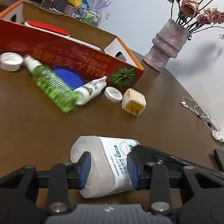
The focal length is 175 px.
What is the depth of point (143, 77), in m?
0.59
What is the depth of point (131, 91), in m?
0.36
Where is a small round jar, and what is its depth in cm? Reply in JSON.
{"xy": [113, 94], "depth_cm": 35.7}
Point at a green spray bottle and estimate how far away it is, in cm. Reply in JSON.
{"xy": [55, 87], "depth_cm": 24.5}
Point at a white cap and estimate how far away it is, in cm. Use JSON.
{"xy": [10, 62], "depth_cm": 24.6}
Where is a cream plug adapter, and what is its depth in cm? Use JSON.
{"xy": [133, 102], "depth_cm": 34.1}
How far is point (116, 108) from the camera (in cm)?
34.1
